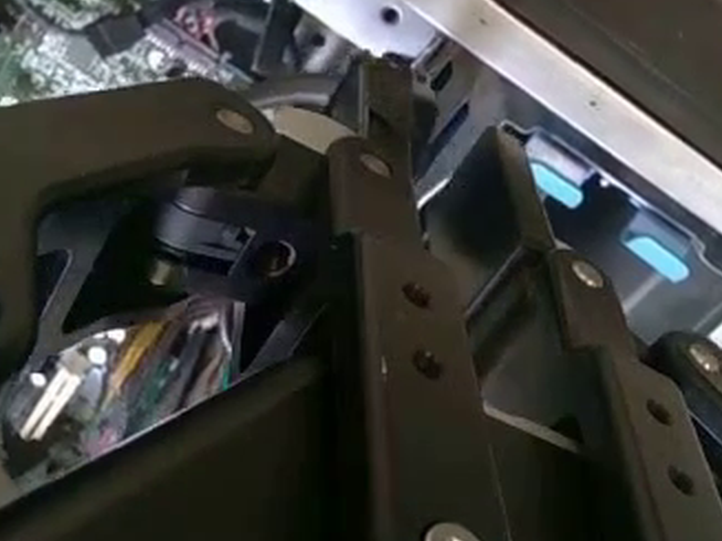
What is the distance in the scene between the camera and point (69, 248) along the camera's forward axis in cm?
9.2

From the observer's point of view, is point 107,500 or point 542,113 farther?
point 542,113

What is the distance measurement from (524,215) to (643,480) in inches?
2.25

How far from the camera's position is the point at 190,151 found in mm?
103

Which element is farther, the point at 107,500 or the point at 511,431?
the point at 511,431

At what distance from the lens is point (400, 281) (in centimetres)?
9.3

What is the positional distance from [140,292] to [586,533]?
55mm

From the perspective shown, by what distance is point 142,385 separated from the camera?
32.7 centimetres

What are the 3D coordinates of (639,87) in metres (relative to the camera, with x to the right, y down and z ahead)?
(0.055, -0.036, 0.168)

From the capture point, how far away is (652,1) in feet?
0.519

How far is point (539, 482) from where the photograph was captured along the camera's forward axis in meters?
0.087

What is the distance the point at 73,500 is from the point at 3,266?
0.80 inches

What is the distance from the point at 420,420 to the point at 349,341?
12mm

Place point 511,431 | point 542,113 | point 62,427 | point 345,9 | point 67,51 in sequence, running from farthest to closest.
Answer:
point 62,427
point 67,51
point 345,9
point 542,113
point 511,431

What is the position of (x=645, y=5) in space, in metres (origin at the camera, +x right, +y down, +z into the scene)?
(0.054, -0.050, 0.159)

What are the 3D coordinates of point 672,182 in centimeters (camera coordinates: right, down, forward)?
(6.5, -1.8, 17.9)

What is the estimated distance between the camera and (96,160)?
9.2cm

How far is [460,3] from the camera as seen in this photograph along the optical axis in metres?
0.163

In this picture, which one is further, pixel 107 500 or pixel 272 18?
pixel 272 18

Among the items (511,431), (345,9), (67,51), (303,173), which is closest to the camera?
(511,431)

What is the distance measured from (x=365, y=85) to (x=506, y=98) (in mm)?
59

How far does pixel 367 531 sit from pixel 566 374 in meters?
0.044

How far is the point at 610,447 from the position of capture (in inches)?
3.48
